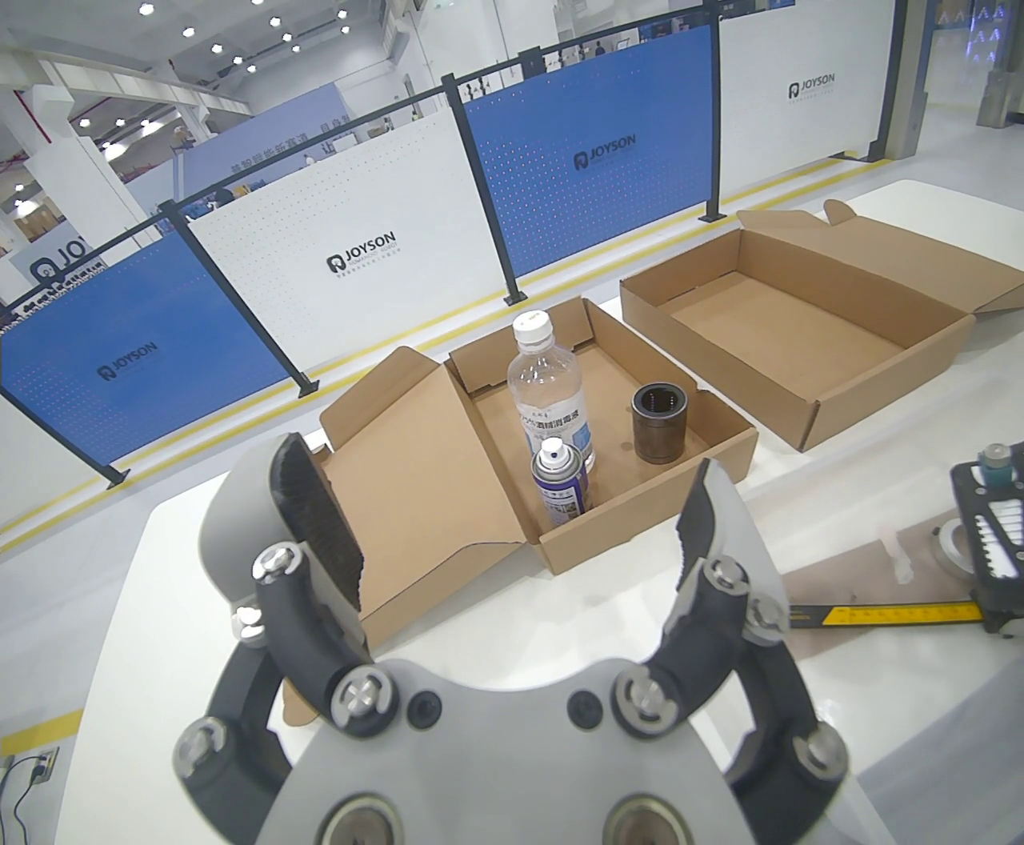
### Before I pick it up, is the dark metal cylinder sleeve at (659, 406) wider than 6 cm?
Nope

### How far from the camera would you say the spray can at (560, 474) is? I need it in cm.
Around 30.3 cm

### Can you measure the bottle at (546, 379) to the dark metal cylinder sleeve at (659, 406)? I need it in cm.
Around 13.7 cm

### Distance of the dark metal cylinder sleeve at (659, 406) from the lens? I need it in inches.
Around 15.0 in

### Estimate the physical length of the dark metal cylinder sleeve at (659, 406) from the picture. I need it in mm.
Around 81 mm

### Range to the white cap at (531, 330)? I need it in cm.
Around 29.8 cm

